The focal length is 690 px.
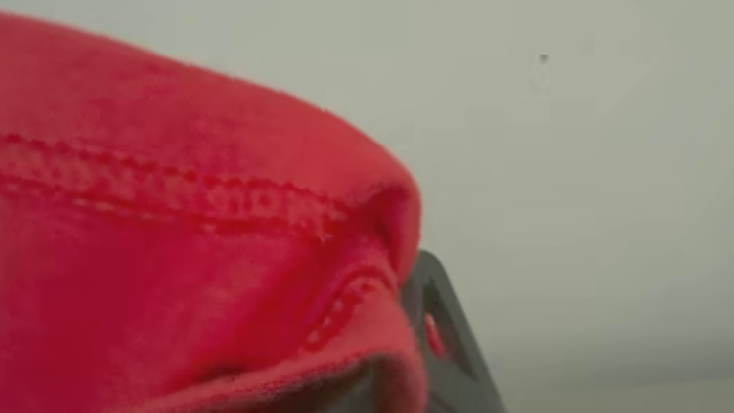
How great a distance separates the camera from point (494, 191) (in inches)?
18.36

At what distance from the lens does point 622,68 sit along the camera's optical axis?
438 millimetres

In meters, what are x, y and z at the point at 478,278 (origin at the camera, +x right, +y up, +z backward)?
(0.084, -0.053, -0.503)

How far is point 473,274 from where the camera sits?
1.633 ft

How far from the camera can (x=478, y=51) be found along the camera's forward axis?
41.3 centimetres

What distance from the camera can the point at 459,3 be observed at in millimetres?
398

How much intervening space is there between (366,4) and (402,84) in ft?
0.173

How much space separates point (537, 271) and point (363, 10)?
23.7 centimetres

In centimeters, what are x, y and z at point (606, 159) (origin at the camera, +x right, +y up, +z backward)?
(16.8, 3.4, -46.8)

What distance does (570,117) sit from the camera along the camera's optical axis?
1.462ft

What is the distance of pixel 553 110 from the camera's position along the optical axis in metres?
0.442

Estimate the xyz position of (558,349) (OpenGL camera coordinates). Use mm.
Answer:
(162, -119, -556)

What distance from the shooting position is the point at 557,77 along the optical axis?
1.415 ft

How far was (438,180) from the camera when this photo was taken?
0.455 m
